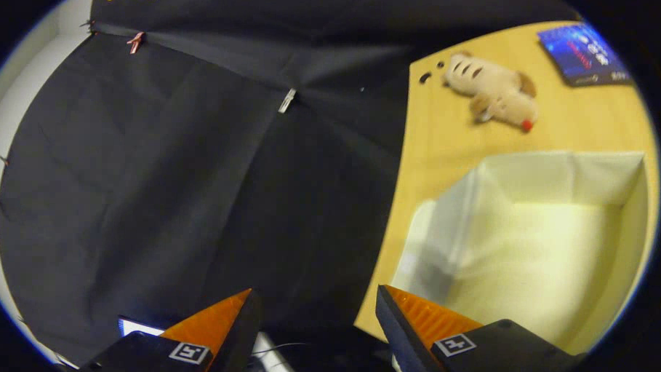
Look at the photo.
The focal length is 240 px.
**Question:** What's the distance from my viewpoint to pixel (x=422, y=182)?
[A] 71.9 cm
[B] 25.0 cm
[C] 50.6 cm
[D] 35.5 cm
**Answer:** C

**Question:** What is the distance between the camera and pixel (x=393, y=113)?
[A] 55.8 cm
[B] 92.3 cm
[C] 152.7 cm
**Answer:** B

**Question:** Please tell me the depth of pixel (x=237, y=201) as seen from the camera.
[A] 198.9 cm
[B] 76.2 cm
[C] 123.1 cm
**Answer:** B

